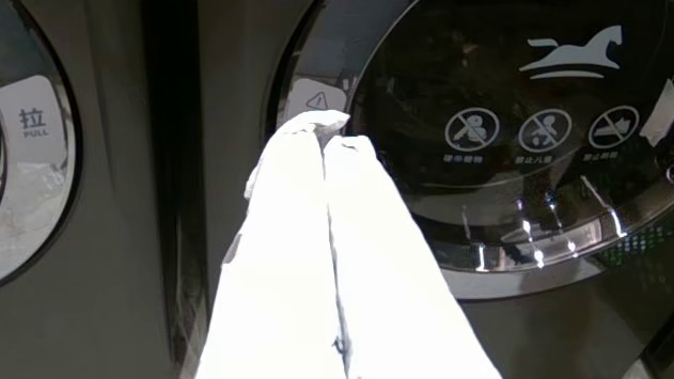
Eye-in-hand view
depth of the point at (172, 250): 887 mm
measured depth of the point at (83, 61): 618 mm
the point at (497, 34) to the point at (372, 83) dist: 119 mm
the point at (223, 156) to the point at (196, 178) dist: 91 mm
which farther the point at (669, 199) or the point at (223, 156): the point at (669, 199)
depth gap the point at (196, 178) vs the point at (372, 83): 128 mm
